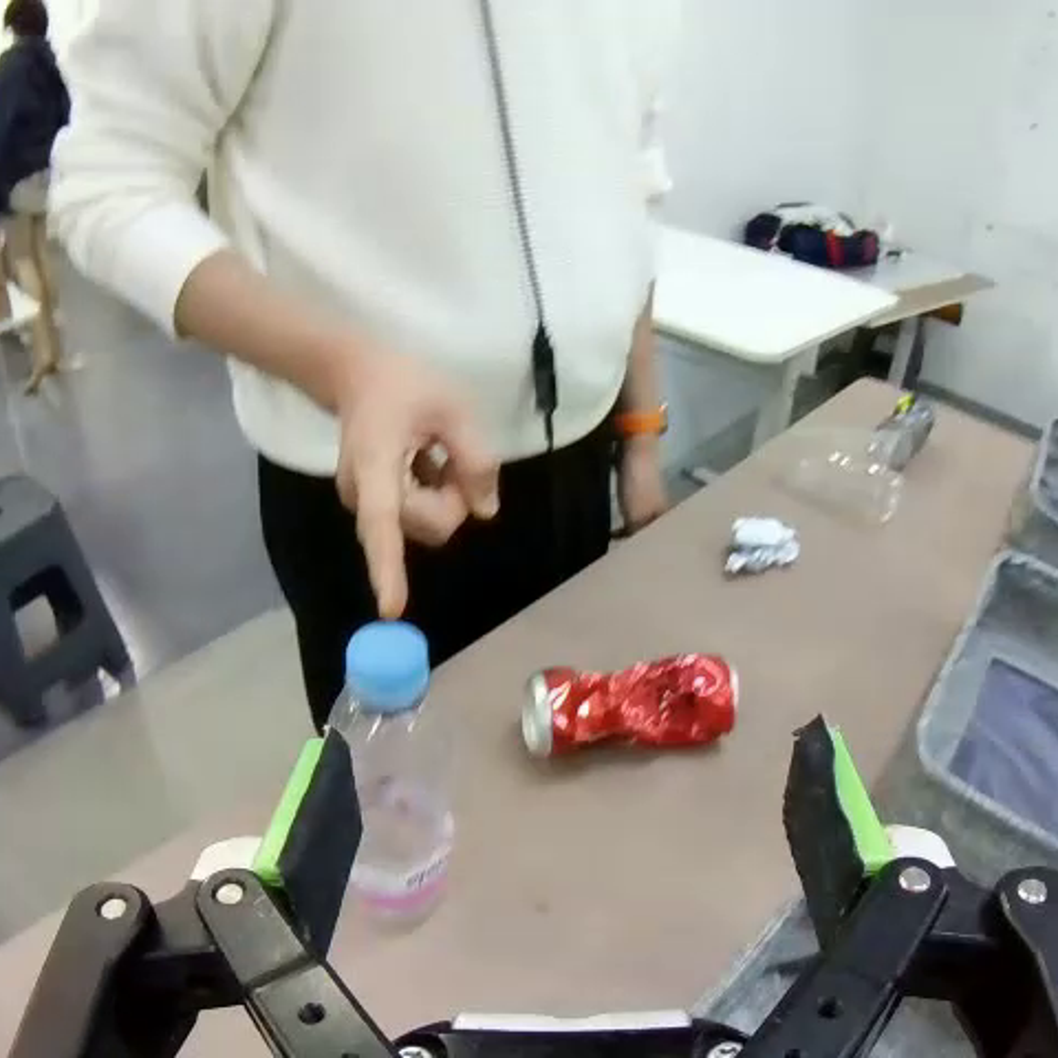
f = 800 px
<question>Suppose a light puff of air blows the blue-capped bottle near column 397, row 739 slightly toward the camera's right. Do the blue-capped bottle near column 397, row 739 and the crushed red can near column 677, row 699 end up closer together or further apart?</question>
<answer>closer together</answer>
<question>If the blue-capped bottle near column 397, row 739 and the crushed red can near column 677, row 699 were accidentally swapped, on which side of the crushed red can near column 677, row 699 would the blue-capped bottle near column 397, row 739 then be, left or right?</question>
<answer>right</answer>
